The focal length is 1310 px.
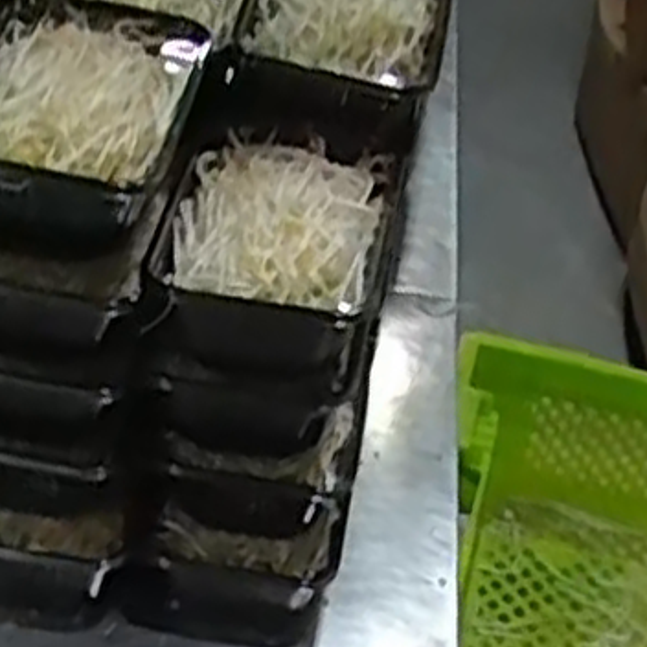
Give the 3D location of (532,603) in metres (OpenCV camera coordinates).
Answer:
(0.189, 0.254, 1.186)

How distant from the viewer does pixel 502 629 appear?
116.1cm

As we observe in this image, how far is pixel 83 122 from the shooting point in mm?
662

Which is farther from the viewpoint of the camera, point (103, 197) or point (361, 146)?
point (361, 146)

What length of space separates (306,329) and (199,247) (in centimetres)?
7.3

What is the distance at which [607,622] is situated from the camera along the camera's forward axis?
3.835 feet

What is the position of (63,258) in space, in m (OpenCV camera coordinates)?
(-0.136, -0.034, 0.685)

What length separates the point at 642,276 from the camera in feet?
7.81

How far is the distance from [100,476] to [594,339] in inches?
77.27

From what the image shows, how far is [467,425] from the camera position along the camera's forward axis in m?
1.10

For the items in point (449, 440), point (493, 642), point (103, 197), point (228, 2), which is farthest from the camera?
point (493, 642)

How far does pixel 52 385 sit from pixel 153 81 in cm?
17.2

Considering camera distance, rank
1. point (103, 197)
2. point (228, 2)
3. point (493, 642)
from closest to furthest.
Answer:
1. point (103, 197)
2. point (228, 2)
3. point (493, 642)

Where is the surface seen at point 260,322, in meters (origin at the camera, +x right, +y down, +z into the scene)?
(-0.033, 0.000, 0.681)

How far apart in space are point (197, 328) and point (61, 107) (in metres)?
0.13

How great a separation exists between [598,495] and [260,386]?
63.3 cm

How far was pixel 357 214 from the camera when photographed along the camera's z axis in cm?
72.7

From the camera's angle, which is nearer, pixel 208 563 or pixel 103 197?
pixel 103 197

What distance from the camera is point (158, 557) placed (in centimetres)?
79.4

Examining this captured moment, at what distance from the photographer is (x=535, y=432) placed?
124.3 cm

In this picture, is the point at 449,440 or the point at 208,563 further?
the point at 449,440

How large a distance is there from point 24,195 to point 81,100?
6.0 cm

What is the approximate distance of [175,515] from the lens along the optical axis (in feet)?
2.60
